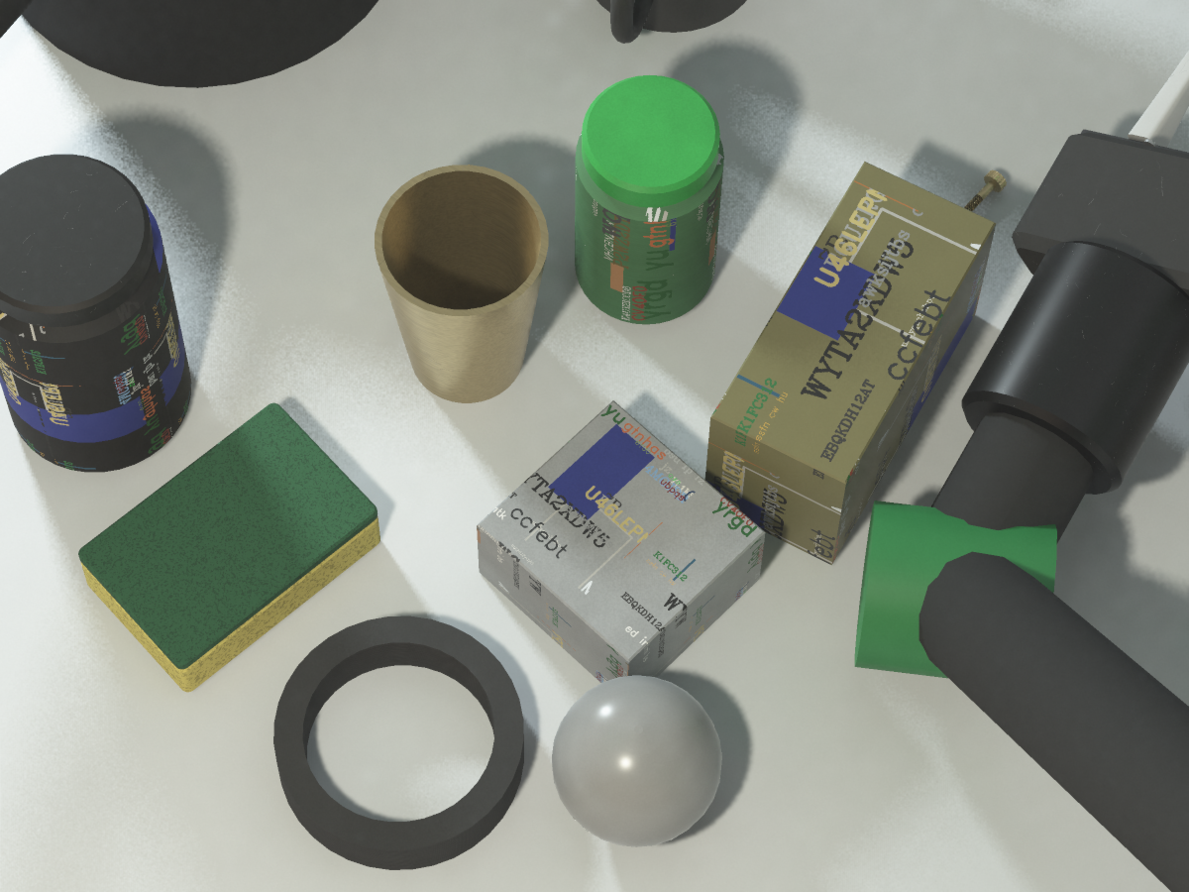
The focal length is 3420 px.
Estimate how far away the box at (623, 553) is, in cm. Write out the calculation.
True size ≈ 9.5 cm
Edge pixels: (534, 472), (706, 629)
Size in the image = √((706 − 534)² + (629 − 472)²) = 233 px
Distance = focal length × true size / size in the image = 3420 × 9.5 / 233 = 139.4 cm
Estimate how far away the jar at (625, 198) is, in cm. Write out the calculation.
True size ≈ 5.9 cm
Edge pixels: (574, 197), (719, 202)
Size in the image = √((719 − 574)² + (202 − 197)²) = 145 px
Distance = focal length × true size / size in the image = 3420 × 5.9 / 145 = 139.2 cm
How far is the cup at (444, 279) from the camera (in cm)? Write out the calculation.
True size ≈ 6.5 cm
Edge pixels: (379, 265), (536, 299)
Size in the image = √((536 − 379)² + (299 − 265)²) = 161 px
Distance = focal length × true size / size in the image = 3420 × 6.5 / 161 = 138.1 cm
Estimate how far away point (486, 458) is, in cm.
143.1
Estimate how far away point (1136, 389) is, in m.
1.344
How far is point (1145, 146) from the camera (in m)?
1.402
